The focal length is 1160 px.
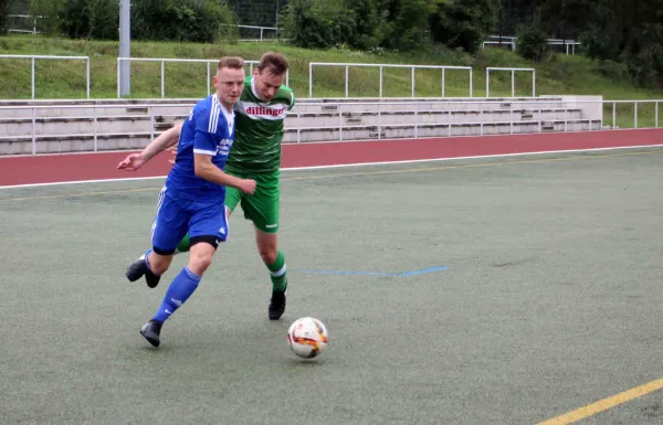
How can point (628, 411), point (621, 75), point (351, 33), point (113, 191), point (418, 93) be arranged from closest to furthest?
1. point (628, 411)
2. point (113, 191)
3. point (418, 93)
4. point (351, 33)
5. point (621, 75)

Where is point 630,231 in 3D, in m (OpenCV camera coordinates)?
(3.21, 0.20, 12.47)

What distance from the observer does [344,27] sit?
4659 centimetres

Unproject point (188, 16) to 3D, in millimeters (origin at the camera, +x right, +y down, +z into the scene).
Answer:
(-5042, -6930, 40969)

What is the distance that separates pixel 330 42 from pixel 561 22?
24.6 metres

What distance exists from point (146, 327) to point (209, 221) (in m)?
0.73

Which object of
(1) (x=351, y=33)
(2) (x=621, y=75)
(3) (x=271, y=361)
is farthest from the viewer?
(2) (x=621, y=75)

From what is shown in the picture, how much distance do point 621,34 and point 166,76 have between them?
3642 cm

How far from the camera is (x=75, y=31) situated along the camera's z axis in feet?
126

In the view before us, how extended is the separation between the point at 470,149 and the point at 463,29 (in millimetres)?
25760

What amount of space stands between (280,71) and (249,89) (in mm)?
370

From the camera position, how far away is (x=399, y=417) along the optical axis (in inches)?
207

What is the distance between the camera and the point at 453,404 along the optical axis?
5.51m

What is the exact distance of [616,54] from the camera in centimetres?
6062

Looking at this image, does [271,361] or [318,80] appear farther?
[318,80]

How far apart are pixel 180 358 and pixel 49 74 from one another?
25.1 meters

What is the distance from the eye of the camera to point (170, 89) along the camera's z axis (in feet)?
105

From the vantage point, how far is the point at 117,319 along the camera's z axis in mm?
7648

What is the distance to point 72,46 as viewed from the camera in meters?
35.3

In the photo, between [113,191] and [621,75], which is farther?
[621,75]

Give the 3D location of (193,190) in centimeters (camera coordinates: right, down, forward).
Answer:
(-82, -13, 695)

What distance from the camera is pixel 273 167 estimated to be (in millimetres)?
7809

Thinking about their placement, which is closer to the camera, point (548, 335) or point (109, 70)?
point (548, 335)
